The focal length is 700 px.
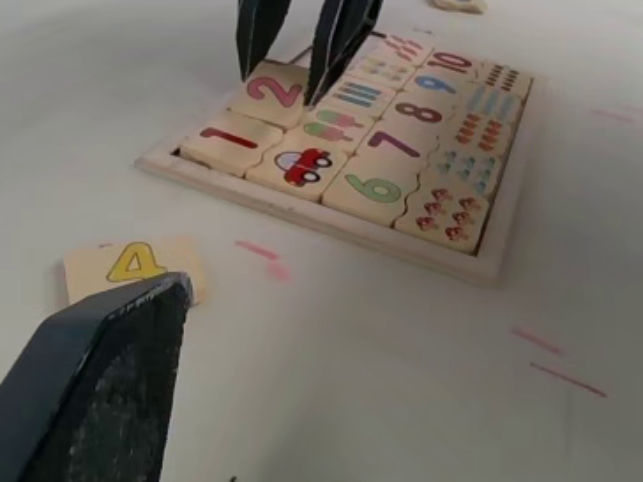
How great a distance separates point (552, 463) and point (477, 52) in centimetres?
28.8

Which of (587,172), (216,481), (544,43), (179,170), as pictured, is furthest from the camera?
(544,43)

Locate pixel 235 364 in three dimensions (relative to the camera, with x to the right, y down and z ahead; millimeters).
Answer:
(-21, 31, 177)

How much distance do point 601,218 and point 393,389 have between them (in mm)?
135

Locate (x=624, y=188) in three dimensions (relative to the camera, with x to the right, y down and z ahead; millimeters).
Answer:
(129, -23, 291)

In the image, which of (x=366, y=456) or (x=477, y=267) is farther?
(x=477, y=267)

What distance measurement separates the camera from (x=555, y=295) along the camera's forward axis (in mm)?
223

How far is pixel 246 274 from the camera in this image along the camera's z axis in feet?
0.676

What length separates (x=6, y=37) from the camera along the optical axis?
30.3 centimetres

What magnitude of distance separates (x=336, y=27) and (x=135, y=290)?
0.221 metres

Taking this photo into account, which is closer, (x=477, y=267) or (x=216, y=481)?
(x=216, y=481)

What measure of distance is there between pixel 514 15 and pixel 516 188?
25.1 cm

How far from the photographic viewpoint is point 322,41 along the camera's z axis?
0.291 meters

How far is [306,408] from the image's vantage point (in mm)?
170

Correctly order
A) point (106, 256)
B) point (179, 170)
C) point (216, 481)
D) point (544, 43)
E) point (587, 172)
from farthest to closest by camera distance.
1. point (544, 43)
2. point (587, 172)
3. point (179, 170)
4. point (106, 256)
5. point (216, 481)

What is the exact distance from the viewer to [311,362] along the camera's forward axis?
0.182 meters

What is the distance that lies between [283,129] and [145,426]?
0.194 meters

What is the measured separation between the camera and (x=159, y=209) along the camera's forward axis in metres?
0.225

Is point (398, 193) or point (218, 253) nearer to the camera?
point (218, 253)

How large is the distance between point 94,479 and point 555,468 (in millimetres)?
128

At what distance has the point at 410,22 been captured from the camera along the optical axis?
1.390ft

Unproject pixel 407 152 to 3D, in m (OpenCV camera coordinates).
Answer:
(0.034, -0.035, 0.273)

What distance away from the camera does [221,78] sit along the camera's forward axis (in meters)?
0.305
